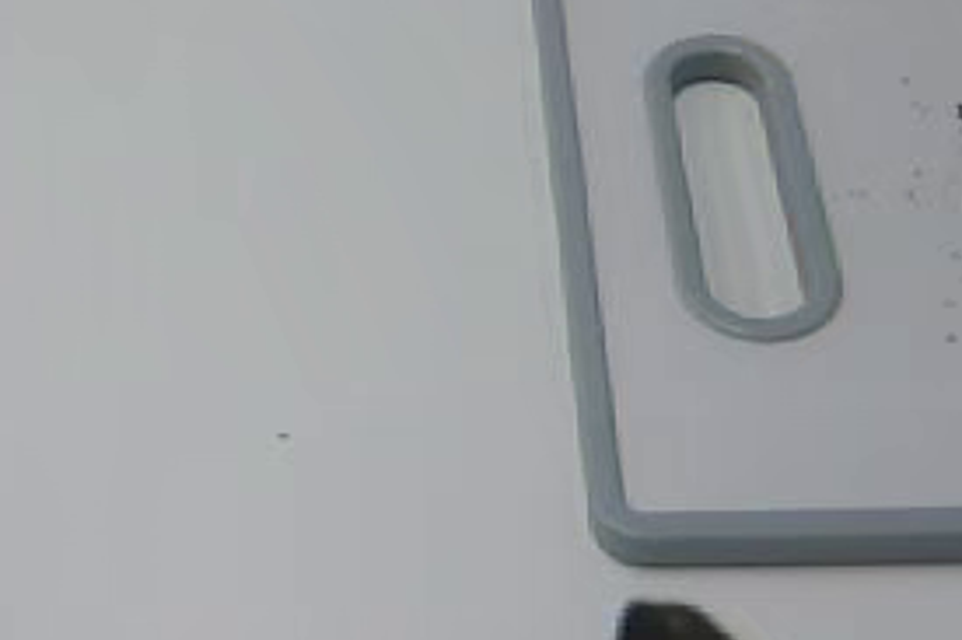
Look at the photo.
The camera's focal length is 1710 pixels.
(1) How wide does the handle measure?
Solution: Approximately 4.1 cm.
